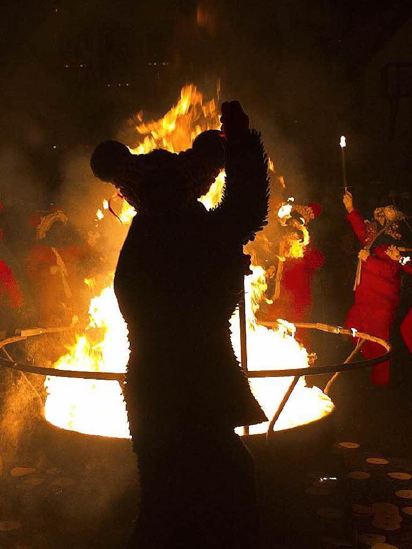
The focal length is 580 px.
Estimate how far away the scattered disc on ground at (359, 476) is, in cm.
401.8
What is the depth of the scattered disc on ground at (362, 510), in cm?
349.4
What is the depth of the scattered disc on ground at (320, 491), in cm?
341.4
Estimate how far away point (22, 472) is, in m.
3.78
